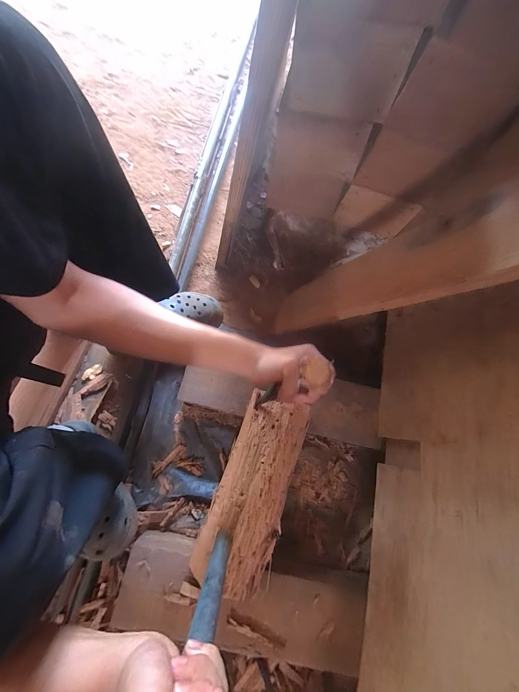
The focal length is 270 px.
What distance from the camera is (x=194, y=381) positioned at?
0.525 meters

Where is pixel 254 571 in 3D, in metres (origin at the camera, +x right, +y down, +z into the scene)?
(-0.008, 0.349, 0.415)

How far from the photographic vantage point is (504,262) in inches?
8.95

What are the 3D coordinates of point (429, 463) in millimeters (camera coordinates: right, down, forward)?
(239, 166, 377)

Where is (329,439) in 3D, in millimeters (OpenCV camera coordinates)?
(149, 199, 568)

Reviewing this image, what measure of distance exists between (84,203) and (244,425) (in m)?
0.391

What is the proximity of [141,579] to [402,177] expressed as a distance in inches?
31.97

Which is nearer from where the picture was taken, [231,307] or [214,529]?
[214,529]

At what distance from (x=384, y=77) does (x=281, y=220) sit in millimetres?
321

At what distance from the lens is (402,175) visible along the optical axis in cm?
47.8

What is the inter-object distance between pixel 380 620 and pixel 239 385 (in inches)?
16.51

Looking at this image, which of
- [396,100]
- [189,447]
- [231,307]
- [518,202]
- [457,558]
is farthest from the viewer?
[231,307]

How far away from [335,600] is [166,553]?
29.4 cm

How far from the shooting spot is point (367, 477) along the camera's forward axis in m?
0.552

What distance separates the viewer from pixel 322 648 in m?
0.417

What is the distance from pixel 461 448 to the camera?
1.116ft

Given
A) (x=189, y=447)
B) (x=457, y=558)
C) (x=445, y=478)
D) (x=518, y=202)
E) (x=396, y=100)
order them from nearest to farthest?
(x=518, y=202) < (x=457, y=558) < (x=445, y=478) < (x=396, y=100) < (x=189, y=447)

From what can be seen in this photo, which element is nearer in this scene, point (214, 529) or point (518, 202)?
point (518, 202)

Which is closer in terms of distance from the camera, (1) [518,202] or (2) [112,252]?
(1) [518,202]

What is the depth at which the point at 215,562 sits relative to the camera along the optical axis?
32.2 centimetres

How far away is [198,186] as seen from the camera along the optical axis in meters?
0.759

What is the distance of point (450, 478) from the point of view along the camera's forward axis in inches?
13.52

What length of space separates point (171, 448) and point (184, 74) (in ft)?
3.973
